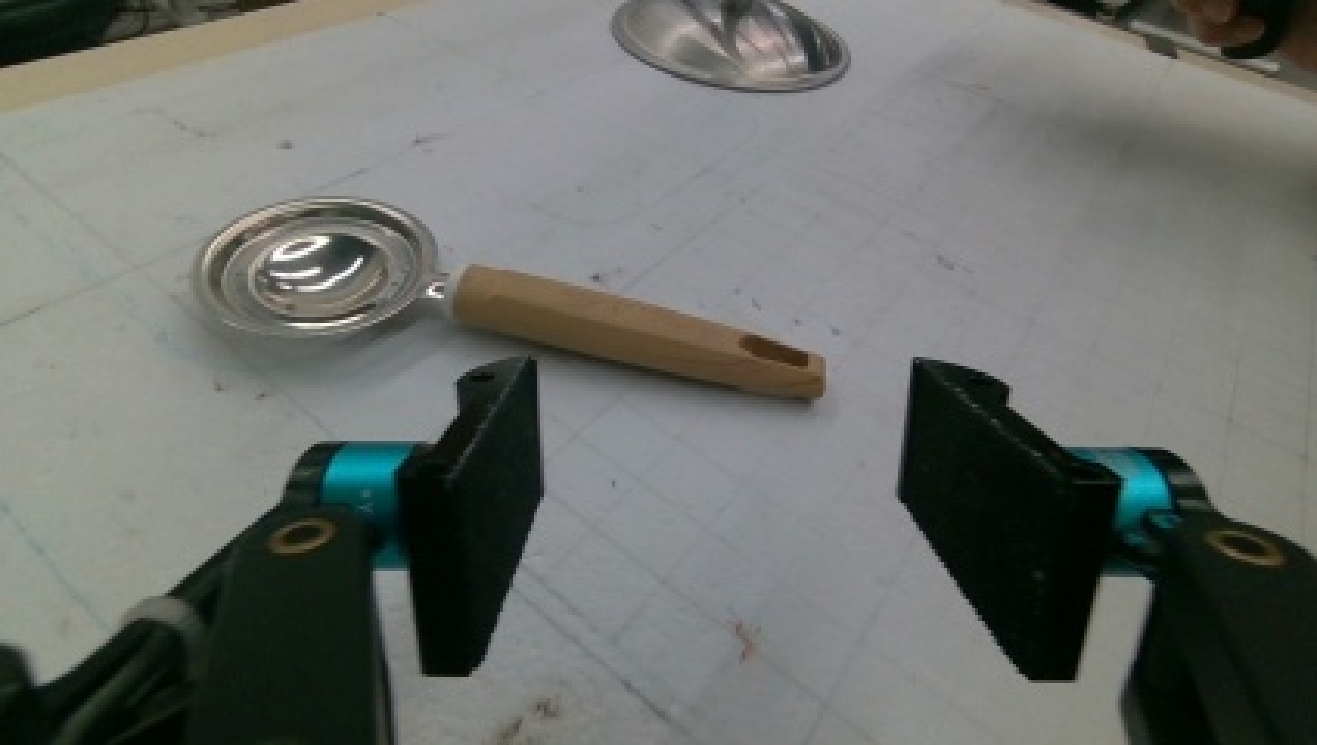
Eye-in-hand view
[request] At which pixel can you see the wooden handle, and how far away, in cm? Format: JSON
[reply] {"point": [638, 333], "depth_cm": 21}
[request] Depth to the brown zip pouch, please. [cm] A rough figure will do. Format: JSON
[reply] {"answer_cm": null}
